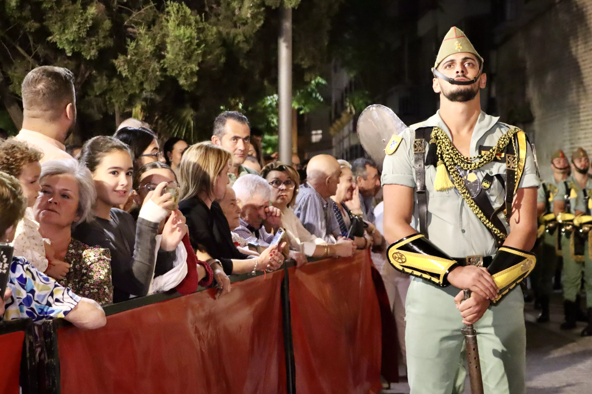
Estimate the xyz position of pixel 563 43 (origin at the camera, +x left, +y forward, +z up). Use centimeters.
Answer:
(-668, 2040, 384)

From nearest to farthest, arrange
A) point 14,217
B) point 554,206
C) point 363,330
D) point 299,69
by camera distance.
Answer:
point 14,217, point 363,330, point 554,206, point 299,69

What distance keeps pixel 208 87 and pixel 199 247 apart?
896 cm

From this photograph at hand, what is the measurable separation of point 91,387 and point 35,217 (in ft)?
3.30

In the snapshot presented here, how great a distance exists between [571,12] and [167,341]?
18590mm

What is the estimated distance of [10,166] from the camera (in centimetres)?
332

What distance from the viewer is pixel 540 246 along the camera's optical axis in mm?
12021

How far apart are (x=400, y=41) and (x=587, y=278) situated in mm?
18185

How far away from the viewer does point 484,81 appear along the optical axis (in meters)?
3.95

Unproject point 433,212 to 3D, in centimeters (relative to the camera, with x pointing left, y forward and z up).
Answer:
(-66, 390, -8)

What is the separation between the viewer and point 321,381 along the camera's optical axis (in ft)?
18.3

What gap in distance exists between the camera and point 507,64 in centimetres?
2487

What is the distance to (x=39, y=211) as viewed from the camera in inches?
141

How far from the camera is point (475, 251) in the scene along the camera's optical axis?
3834 millimetres

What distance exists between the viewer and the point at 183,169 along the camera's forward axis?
5036 millimetres

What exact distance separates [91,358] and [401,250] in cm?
154

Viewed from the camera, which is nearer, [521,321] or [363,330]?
[521,321]

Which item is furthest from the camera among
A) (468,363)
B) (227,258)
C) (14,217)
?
(227,258)

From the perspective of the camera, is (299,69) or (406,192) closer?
(406,192)

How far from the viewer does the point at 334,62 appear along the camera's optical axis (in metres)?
24.9

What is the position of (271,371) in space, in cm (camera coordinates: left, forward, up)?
(15, 492, -105)

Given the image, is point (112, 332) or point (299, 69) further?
point (299, 69)

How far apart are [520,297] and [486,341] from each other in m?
0.28
